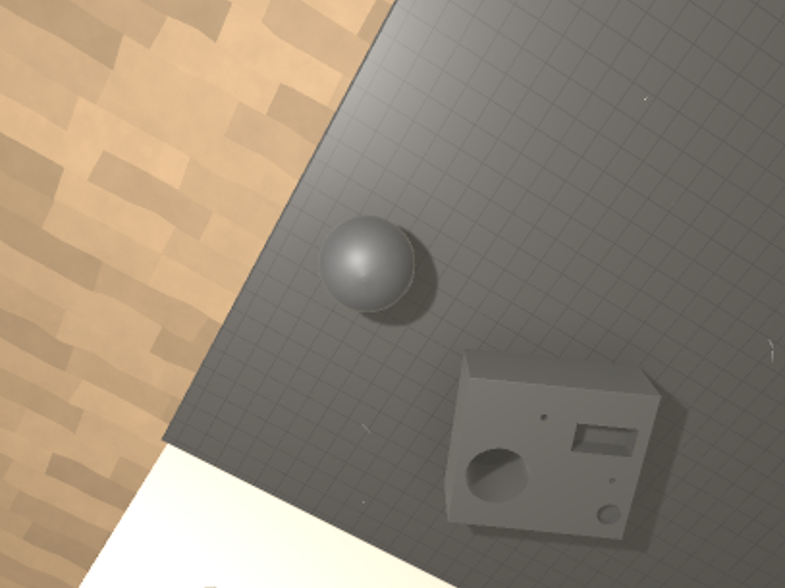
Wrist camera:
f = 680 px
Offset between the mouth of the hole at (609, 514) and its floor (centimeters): 0.7
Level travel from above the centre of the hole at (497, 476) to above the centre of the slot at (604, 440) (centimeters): 8.1
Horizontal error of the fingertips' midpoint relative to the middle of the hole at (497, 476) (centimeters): 21.4
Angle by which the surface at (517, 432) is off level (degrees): 0
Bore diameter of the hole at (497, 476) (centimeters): 4.8
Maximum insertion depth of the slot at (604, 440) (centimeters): 1.7
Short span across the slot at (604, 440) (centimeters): 2.3
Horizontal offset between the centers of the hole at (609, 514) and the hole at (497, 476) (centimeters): 9.2
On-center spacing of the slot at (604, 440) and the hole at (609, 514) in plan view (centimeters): 6.5
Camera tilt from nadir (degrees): 19
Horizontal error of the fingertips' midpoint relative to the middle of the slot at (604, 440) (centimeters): 22.2
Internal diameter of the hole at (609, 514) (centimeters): 1.8
